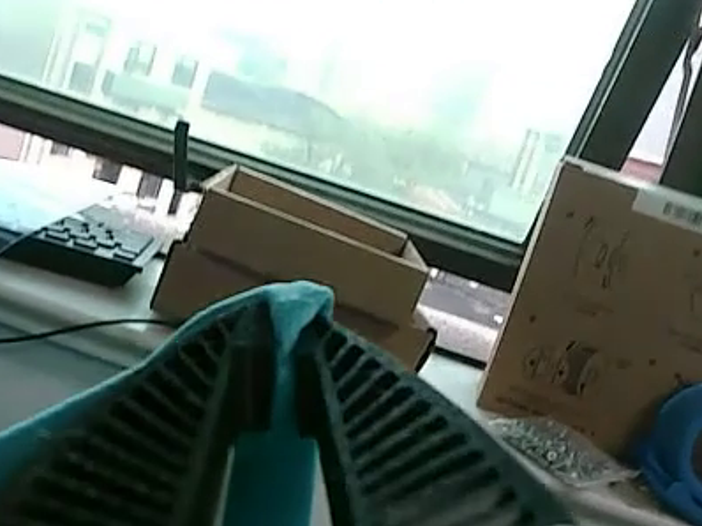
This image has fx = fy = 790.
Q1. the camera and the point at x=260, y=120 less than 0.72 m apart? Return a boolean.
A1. false

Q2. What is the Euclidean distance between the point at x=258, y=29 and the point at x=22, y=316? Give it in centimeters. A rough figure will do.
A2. 45 cm

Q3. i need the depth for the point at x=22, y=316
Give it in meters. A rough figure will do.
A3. 0.58 m

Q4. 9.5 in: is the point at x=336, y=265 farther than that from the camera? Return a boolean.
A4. true

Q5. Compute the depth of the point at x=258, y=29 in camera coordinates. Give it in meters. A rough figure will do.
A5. 0.88 m

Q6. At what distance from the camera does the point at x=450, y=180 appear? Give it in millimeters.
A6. 900 mm

